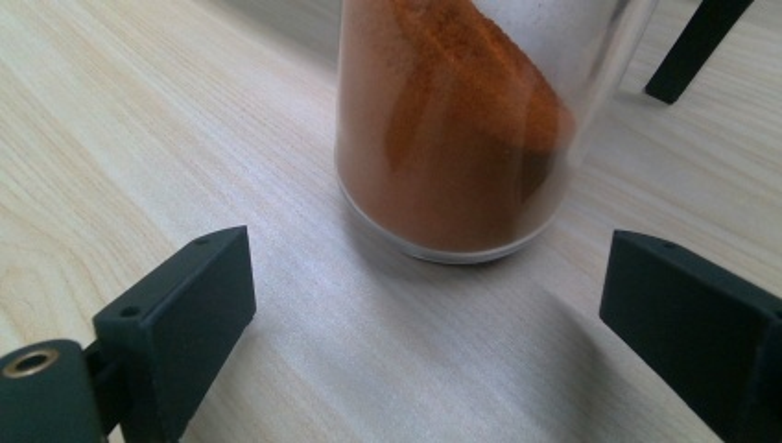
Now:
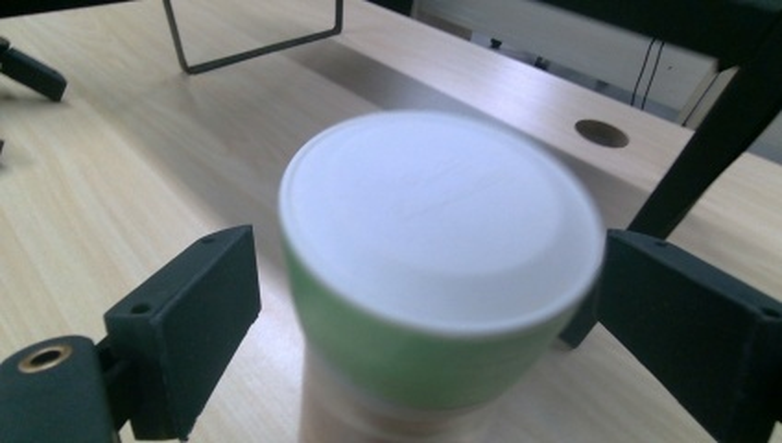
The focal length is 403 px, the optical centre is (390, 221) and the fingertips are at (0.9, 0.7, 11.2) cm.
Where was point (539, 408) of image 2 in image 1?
[637, 161]
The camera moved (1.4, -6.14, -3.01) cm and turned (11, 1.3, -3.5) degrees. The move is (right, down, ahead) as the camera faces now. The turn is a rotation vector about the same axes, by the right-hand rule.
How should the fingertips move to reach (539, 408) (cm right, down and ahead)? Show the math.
In image 1: (637, 161)
Lens distortion: small
With the camera's turn undone = (637, 161) rotated by (-11, -1.3, 3.5) degrees = (624, 254)
Parallax in y = 254 - 408 = -154 px
Pixels from centre = 254 - 221 = 33 px
Depth = (focal length * move down - pixels from centre * move ahead) / parallax = (403 * (-6.14) - 33 * (-3.01)) / (-154) = (-2474.42 - (-99.33)) / (-154) = -2375.09 / (-154) = 15.4 cm
Right of the camera: about 5.8 cm
Down from the camera: about 7.3 cm
Offset = (right, down, depth) - fingertips = (5.8, 7.3, 15.4) - (0.9, 0.7, 11.2) = (4.9, 6.6, 4.2) cm
Would the fingertips close on that exact spot? no
